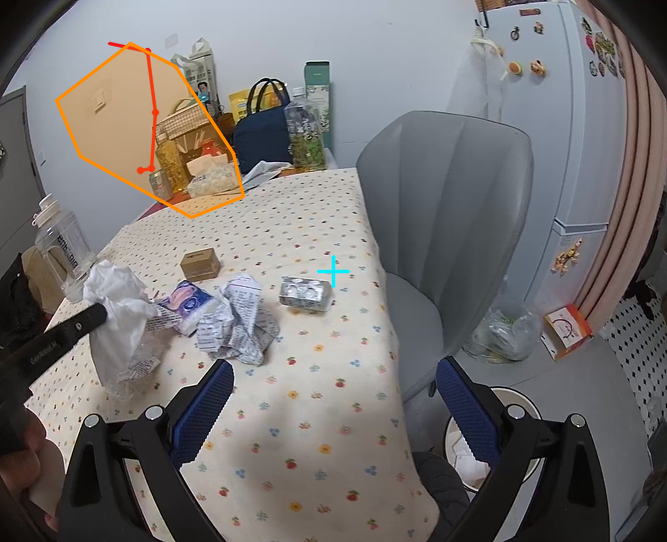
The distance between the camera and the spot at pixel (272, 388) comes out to 19 centimetres.
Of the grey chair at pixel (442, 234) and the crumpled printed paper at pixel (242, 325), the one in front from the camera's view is the crumpled printed paper.
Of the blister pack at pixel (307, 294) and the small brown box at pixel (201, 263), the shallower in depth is the blister pack.
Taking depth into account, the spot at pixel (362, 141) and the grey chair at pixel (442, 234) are 62 centimetres apart.
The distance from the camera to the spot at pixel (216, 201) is 54 centimetres.
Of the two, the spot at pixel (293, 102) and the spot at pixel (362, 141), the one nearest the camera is the spot at pixel (293, 102).
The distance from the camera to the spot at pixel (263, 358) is 21 centimetres.
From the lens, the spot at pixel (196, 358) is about 22 centimetres away.
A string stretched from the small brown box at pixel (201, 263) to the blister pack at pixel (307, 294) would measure 16 centimetres.
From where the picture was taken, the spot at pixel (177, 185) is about 74 centimetres away.
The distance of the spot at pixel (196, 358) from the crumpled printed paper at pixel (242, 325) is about 7 centimetres.
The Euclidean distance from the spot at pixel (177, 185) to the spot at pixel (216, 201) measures 37 centimetres.
